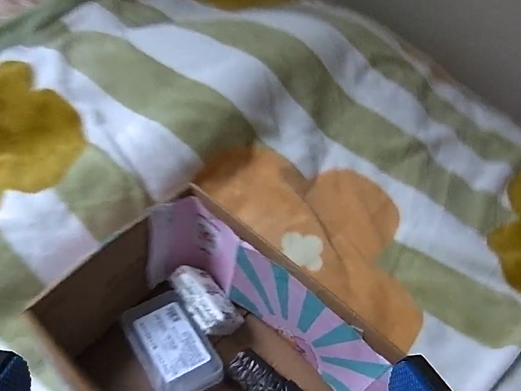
Of the two objects, the white label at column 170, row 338 and the cardboard box at column 77, row 316, the one that is longer in reality is the cardboard box.
The translation of the cardboard box at column 77, row 316 that puts it where the white label at column 170, row 338 is, in camera coordinates, is 75 millimeters to the right, 20 millimeters down and 15 millimeters forward.
